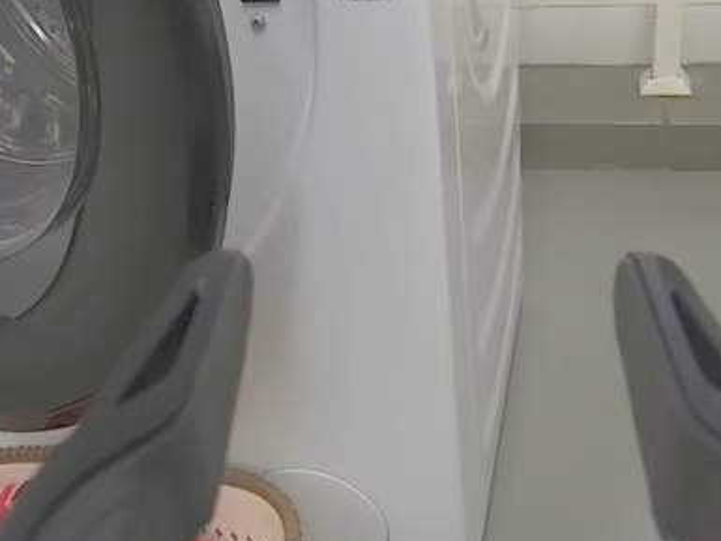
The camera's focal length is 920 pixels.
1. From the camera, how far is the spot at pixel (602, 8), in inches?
56.2 in
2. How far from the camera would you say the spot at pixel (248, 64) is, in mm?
517 mm
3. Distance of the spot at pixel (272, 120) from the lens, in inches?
20.8 in
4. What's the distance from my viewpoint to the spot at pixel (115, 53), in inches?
17.1 in
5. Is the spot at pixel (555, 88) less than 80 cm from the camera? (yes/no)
no
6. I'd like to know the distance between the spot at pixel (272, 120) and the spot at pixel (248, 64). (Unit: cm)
3.5 cm
